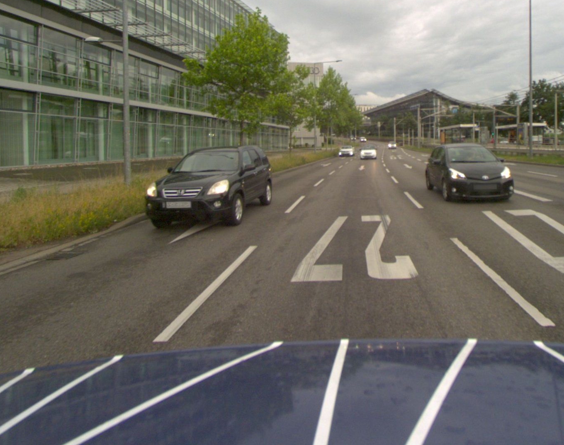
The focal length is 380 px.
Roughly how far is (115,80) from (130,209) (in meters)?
19.6

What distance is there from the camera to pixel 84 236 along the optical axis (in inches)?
324

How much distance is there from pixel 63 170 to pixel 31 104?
3785 mm

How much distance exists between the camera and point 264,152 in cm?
4860

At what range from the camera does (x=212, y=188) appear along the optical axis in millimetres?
7721

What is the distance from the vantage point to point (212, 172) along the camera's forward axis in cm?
973

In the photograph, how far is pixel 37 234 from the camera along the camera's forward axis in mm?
7790

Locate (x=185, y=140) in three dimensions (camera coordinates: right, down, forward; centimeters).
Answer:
(-878, -781, 3665)

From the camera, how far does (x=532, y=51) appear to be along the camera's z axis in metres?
21.0

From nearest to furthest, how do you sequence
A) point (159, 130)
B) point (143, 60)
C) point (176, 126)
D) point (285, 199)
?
point (285, 199)
point (143, 60)
point (159, 130)
point (176, 126)

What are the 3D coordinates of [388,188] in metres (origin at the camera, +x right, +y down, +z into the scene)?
(3.95, -1.20, 13.45)

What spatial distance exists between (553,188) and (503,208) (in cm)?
411

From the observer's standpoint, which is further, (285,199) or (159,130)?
(159,130)

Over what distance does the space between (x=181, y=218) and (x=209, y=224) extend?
20.3 inches

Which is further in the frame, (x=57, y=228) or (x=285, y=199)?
(x=285, y=199)

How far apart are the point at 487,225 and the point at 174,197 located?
613cm

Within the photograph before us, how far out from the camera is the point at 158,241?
25.8 feet

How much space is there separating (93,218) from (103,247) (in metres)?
1.57

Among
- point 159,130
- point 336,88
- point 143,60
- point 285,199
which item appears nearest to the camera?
point 285,199

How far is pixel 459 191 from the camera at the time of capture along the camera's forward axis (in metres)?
9.15

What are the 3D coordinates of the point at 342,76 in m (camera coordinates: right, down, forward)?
(8.12, -19.28, 47.35)

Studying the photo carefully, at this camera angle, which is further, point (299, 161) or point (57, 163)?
point (299, 161)

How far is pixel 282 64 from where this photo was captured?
20.8m
